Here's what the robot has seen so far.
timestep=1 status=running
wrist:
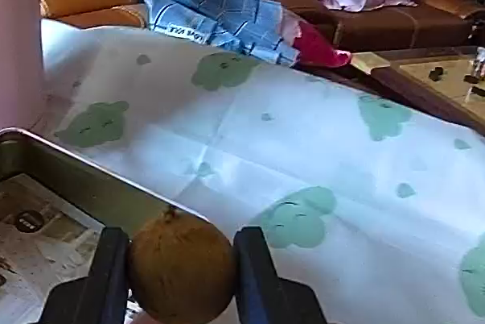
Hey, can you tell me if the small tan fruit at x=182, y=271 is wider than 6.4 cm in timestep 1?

no

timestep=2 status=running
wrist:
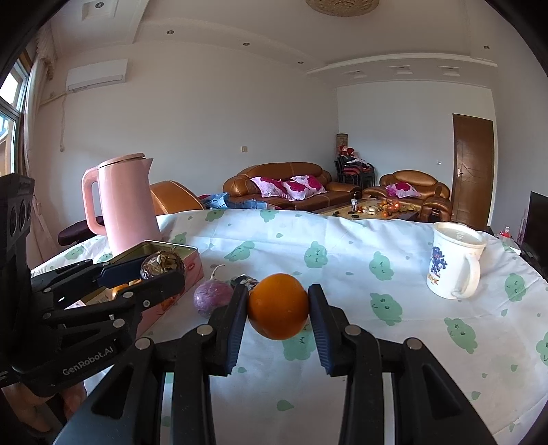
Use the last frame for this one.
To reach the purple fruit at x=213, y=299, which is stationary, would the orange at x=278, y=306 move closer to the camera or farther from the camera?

farther

